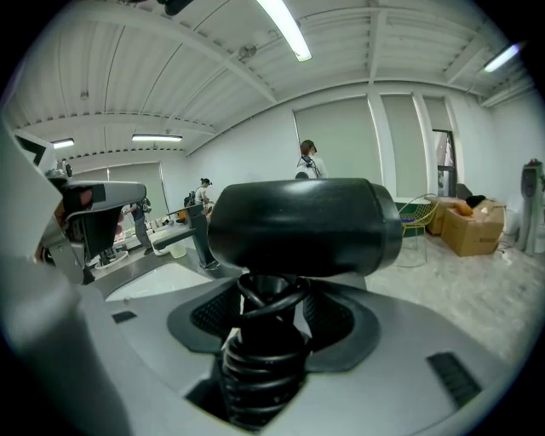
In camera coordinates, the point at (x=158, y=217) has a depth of 3.47 m.
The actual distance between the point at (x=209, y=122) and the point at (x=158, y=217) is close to 3.40 m.
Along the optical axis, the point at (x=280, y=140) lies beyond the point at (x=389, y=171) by 0.76 m.
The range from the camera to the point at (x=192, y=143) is 3.52 m.
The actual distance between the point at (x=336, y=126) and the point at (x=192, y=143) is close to 4.22 m.
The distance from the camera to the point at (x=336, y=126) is 1.97 m.
